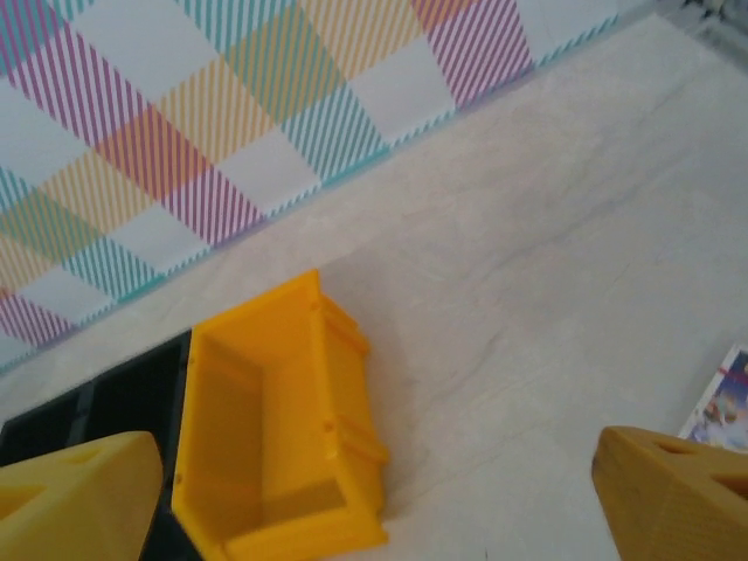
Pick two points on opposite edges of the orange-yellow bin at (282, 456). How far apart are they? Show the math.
Actual size: about 13.2 cm
Edge pixels: (182, 416), (369, 416)
Apparent size = 369 - 182 = 187 px
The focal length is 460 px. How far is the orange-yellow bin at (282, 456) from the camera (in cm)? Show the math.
Distance = focal length * actual size / apparent size = 460 * 13.2 / 187 = 32.5 cm
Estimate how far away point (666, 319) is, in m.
0.279
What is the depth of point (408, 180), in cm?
46.0
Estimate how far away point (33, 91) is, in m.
0.426
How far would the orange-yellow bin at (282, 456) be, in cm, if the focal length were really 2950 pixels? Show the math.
Distance = focal length * actual size / apparent size = 2950 * 13.2 / 187 = 208.2 cm
